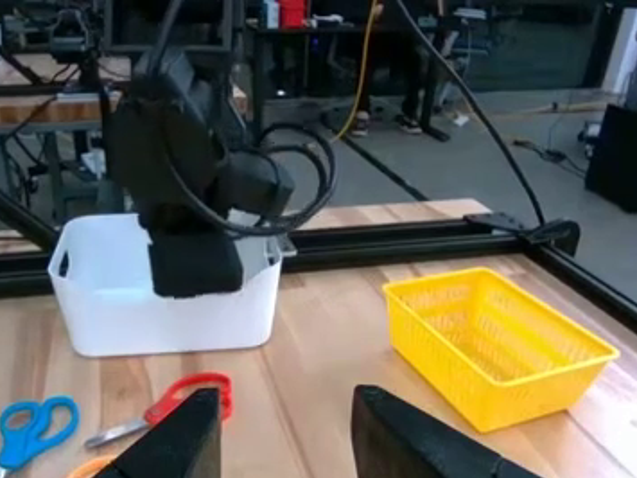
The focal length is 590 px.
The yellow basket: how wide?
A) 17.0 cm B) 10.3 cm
A)

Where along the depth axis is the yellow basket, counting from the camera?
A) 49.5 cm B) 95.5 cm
A)

